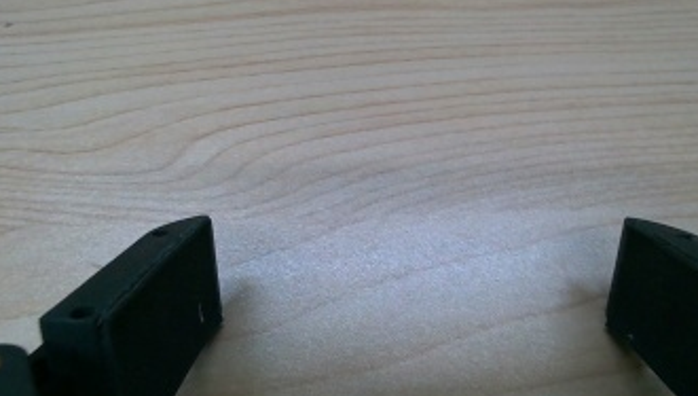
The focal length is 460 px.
Camera-to-point (589, 94) range (mm)? Just the number.
127
Depth of point (178, 83) from the viewer (mm)? Just the number.
134
distance camera point (400, 34)
(in mm) Just the number.
141
Could you estimate how far point (290, 119) is from the camera (mm)? Just the number.
126
Depth comparison between point (185, 117) and point (612, 231): which is farther?
point (185, 117)
Say the depth of point (622, 87). (in mm) Just the number.
128
